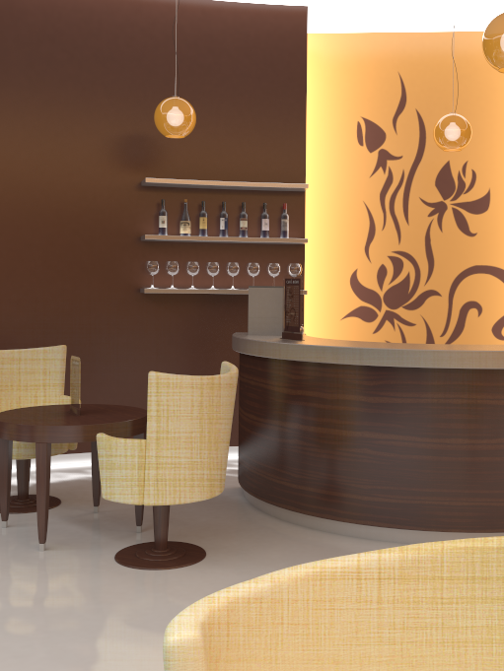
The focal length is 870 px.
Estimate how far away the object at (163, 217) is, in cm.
700.6
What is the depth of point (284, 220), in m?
7.186
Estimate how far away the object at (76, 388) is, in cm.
511.7
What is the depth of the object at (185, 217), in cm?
707.3
